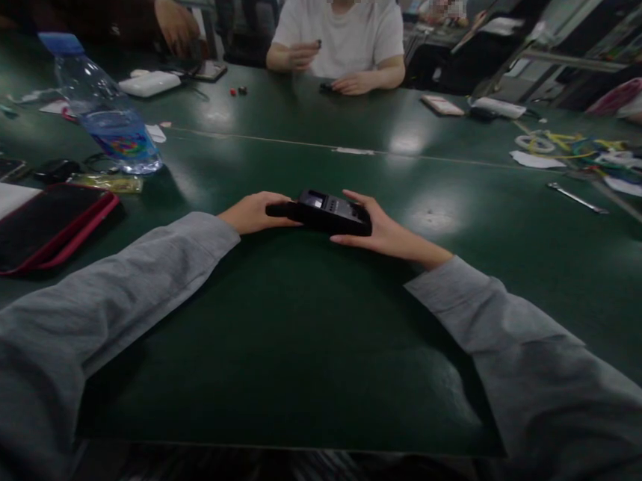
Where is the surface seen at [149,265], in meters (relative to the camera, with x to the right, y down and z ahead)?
(-0.171, 0.033, 0.217)

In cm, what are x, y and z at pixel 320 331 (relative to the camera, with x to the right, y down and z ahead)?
(-0.1, 13.1, 25.1)

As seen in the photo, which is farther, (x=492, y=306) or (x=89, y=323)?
(x=492, y=306)

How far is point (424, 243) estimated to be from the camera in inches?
11.18

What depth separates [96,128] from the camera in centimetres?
29.9

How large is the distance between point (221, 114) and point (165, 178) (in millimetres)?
506

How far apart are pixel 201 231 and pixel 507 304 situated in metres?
0.324

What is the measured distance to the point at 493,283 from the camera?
0.826 feet

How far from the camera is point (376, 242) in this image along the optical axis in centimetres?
29.1

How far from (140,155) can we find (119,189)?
0.077 m

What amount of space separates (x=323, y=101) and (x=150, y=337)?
1.082 m

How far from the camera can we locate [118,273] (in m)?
0.199

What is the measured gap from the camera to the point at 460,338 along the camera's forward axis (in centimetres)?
24.7

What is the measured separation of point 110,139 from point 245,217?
257mm

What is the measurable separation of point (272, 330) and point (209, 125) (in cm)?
82.8

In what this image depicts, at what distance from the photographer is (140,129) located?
32.2 cm

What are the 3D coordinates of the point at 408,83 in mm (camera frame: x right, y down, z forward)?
(748, -1793, 2087)

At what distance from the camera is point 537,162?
633 mm

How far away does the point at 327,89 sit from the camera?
2.504ft
